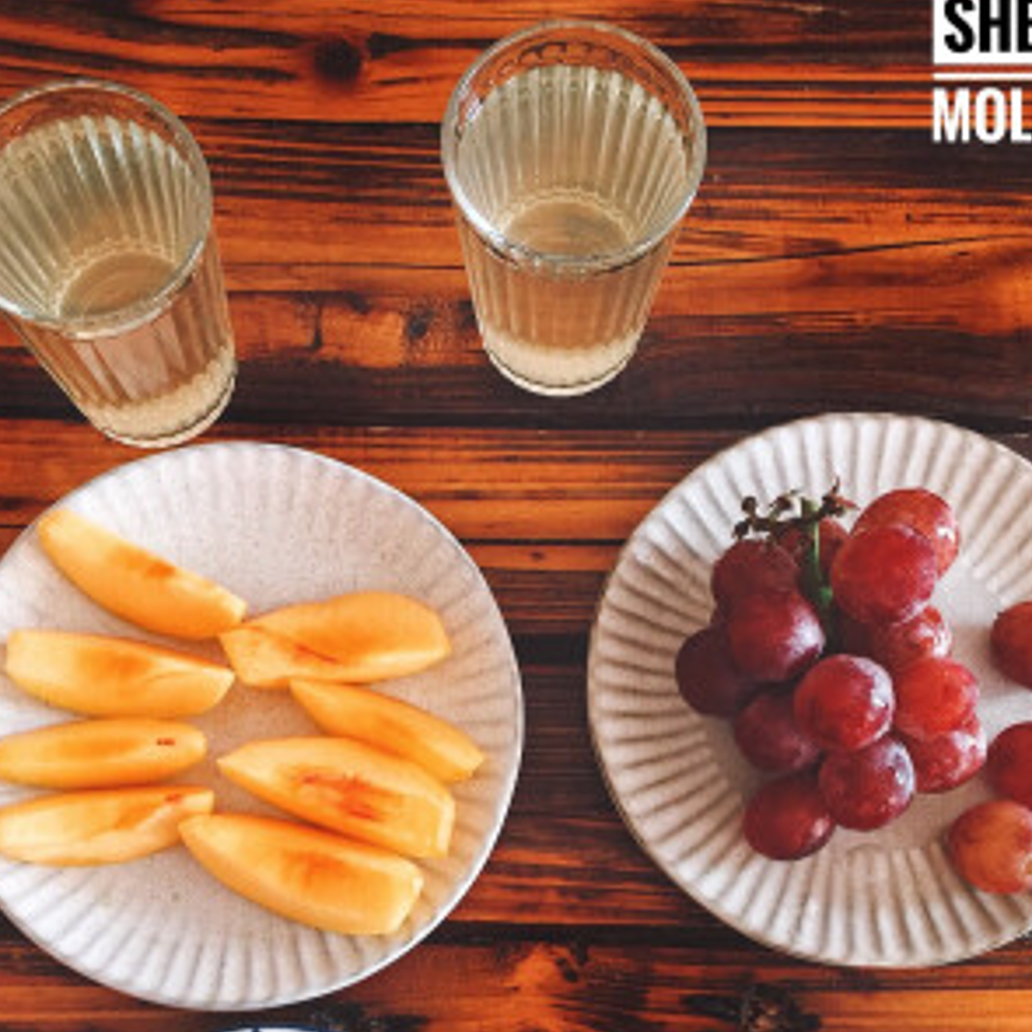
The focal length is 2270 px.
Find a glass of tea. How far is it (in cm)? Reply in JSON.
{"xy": [568, 194], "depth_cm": 83.1}
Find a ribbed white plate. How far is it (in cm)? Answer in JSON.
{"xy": [260, 561], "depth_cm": 82.6}
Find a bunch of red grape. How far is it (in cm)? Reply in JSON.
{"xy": [876, 683], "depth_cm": 75.7}
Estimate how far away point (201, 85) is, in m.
0.86
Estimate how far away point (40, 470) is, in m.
0.85
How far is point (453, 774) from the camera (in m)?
0.80
